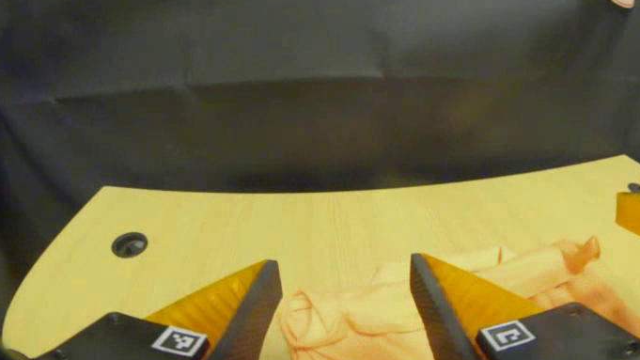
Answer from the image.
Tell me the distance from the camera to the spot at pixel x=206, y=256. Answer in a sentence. That's 35.2 cm.
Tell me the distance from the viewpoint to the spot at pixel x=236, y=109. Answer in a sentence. That's 44.5 cm.
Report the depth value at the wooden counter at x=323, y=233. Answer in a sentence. It's roughly 38.9 cm from the lens.
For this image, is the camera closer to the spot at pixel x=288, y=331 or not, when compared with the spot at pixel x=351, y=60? Yes
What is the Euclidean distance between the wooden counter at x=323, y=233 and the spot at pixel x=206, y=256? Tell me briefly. Best guess: 15.5 cm.
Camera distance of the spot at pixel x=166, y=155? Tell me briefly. About 49.9 cm from the camera.
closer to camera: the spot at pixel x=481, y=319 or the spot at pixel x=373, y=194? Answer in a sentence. The spot at pixel x=481, y=319 is nearer the lens.
